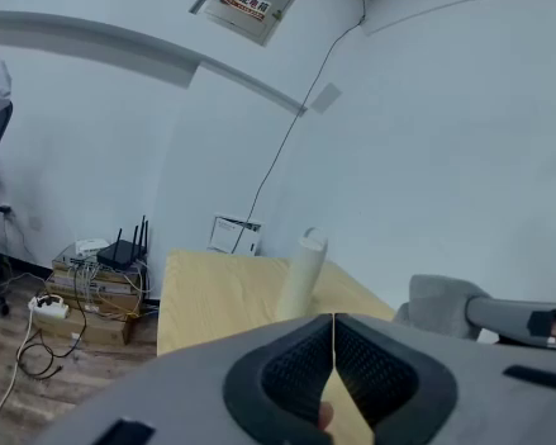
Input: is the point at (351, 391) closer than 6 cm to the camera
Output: No.
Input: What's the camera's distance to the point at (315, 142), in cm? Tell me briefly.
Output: Estimated at 107.3 cm.
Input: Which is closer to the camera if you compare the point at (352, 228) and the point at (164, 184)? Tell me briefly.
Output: The point at (352, 228), by the look of it.
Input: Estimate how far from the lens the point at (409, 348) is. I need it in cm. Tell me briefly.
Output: 5.6 cm from the camera.
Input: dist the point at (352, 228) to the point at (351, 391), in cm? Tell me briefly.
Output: Close to 70.0 cm.
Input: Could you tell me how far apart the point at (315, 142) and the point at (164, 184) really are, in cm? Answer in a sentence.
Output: That's roughly 88.3 cm.
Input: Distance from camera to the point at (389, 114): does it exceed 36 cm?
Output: Yes.
